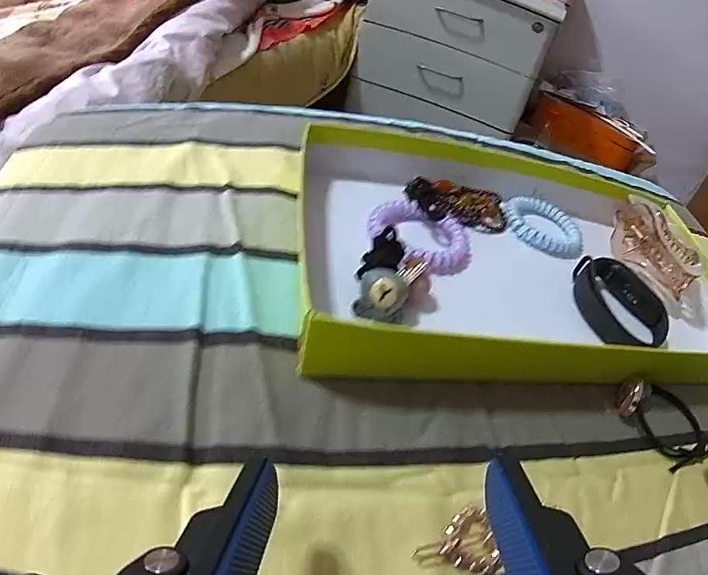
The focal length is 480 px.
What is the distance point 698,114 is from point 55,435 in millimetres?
1589

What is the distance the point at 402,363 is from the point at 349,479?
0.049 metres

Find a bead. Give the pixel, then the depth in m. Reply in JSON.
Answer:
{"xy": [661, 419], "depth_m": 0.205}

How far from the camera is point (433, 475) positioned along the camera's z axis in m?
0.165

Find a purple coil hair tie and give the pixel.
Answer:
[426,239]

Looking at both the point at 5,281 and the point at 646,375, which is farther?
the point at 646,375

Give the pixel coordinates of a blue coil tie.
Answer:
(543,225)

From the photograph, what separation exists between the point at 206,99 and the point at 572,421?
67.6 centimetres

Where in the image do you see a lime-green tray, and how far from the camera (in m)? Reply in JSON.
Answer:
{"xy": [512, 356], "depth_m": 0.183}

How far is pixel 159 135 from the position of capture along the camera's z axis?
0.958 feet

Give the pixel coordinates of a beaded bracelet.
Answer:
(457, 196)

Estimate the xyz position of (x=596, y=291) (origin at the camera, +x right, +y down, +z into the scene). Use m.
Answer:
(0.129, 0.000, 0.234)

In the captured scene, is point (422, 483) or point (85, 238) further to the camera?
point (85, 238)

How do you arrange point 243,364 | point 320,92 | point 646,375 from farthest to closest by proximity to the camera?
point 320,92 > point 646,375 > point 243,364

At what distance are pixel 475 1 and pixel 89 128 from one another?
81.9 cm

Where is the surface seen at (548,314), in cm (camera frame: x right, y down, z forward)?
(10.1, 1.3, 23.7)

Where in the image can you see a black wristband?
(619, 301)

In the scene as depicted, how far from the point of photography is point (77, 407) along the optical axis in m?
0.154

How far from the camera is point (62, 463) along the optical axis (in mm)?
138

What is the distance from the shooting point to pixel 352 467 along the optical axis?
0.162m

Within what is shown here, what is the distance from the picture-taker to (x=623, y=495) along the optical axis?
170 mm

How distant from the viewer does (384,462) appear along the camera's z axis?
0.165 m

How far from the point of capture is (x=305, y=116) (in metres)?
0.339
